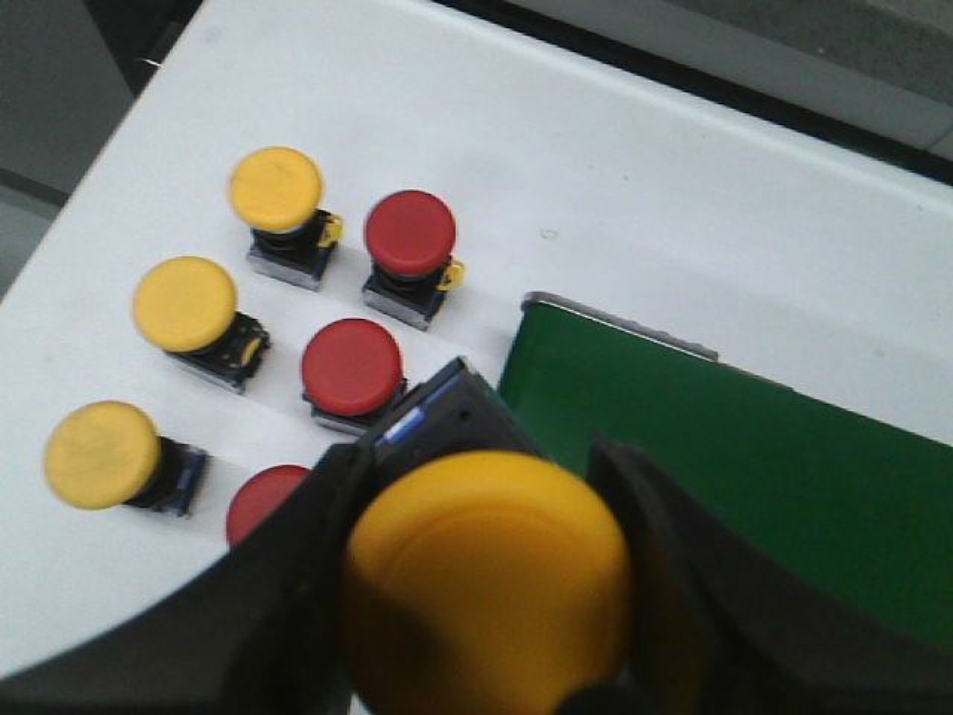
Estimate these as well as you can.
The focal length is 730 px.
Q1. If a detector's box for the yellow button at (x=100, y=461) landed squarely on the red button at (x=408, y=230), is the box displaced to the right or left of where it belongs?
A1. right

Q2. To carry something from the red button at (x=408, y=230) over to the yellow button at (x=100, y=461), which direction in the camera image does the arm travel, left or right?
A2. left

